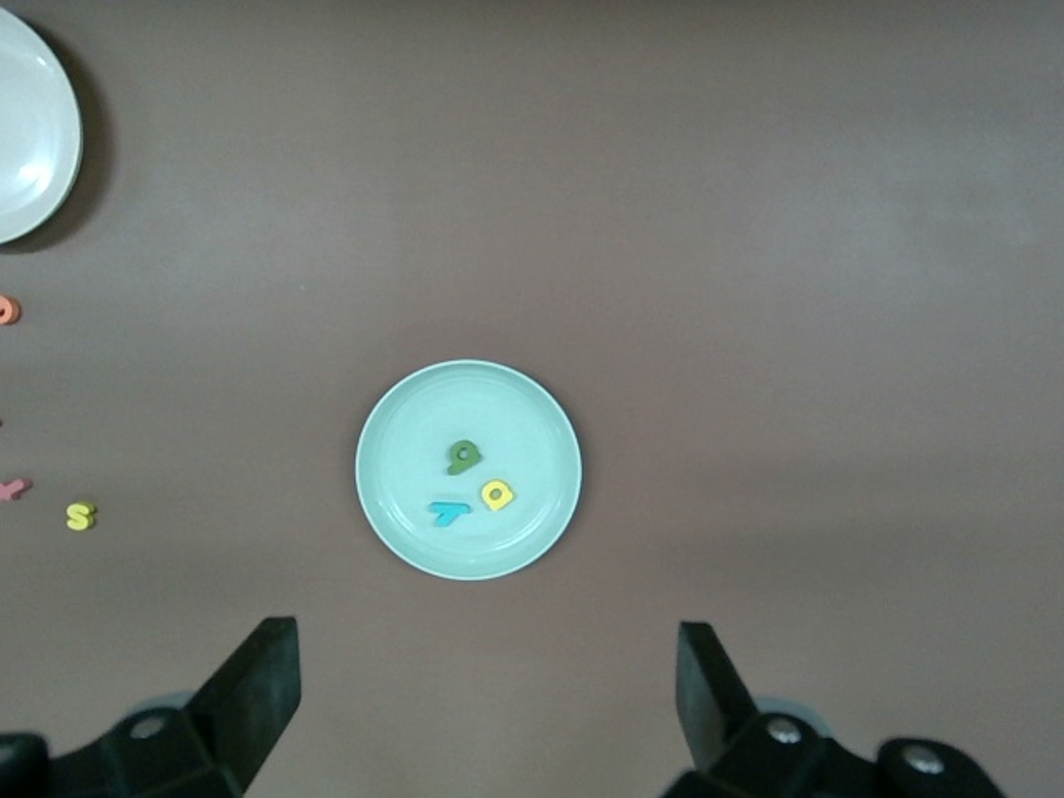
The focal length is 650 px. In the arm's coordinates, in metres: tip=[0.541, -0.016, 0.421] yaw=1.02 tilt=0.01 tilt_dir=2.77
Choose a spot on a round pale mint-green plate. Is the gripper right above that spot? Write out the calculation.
Round pale mint-green plate: at (486, 403)
Spot straight below the gripper: (521, 421)
Gap right in the picture ≈ -0.032 m
Gap up in the picture ≈ 0.017 m
Picture right, in the arm's axes = (cos(yaw), sin(yaw)) = (cos(1.02), sin(1.02)) = (0.523, 0.852)
Picture up, in the arm's axes = (-sin(yaw), cos(yaw)) = (-0.852, 0.523)
Move = gap right × picture right + gap up × picture up = -0.032 × (0.523, 0.852) + 0.017 × (-0.852, 0.523) = (-0.031, -0.018) m
Goal = tip + move = (0.541, -0.016) + (-0.031, -0.018) = (0.510, -0.034) m
Length of the move = √((-0.031)² + (-0.018)²) = 0.036 m
Lined up (within 0.02 m)? 0.036 ≥ 0.02, so no
